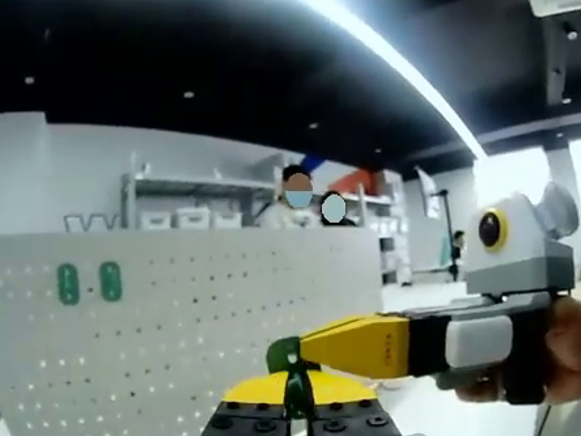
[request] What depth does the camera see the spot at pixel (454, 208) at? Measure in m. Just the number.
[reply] 4.84
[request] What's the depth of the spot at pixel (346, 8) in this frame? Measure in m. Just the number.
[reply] 1.42
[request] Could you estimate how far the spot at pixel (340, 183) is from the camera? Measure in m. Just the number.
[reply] 4.42
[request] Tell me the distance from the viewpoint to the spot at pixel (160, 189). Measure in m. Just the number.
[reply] 2.35
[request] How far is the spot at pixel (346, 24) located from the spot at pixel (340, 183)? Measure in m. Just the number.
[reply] 3.00
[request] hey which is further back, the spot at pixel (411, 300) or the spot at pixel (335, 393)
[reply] spot at pixel (411, 300)
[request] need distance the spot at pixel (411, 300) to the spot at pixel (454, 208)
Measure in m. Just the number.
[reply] 4.34
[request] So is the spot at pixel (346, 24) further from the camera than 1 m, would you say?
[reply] yes
